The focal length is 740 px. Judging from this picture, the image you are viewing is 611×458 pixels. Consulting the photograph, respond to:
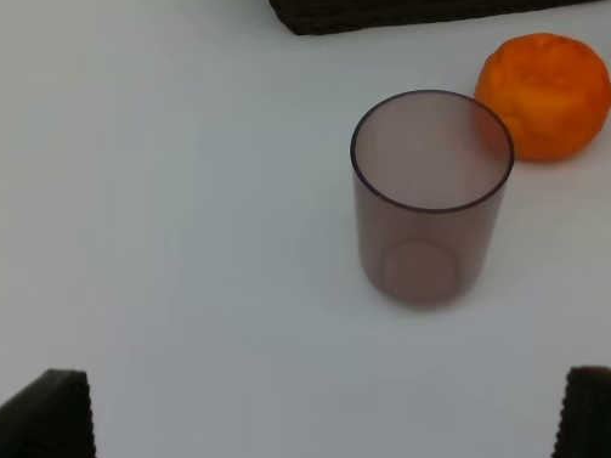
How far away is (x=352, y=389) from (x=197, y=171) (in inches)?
6.58

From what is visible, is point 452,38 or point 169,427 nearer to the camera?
point 169,427

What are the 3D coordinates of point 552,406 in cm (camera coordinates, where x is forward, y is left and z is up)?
(36.5, -11.9, -8.6)

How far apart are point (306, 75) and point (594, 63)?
178 millimetres

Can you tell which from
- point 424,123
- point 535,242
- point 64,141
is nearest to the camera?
point 424,123

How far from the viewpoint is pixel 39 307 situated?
0.410m

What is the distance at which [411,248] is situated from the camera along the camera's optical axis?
338 mm

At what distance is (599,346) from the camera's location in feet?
1.246

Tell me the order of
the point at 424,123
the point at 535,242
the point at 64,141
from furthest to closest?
the point at 64,141 → the point at 535,242 → the point at 424,123

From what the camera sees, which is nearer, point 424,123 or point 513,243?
point 424,123

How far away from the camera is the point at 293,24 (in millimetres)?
501

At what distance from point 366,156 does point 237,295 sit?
111 millimetres

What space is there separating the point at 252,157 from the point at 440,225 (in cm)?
17.4

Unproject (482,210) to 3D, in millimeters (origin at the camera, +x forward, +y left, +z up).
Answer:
(316, -76, 8)

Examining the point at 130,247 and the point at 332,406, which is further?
the point at 130,247

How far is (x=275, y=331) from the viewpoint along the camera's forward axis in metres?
0.395

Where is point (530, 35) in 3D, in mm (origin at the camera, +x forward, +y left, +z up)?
(436, -132, 114)

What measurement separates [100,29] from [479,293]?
0.326m

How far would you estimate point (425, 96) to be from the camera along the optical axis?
0.349 m

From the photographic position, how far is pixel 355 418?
1.204 feet

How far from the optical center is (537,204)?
42.8 centimetres

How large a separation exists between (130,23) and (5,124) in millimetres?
116

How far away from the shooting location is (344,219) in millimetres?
430
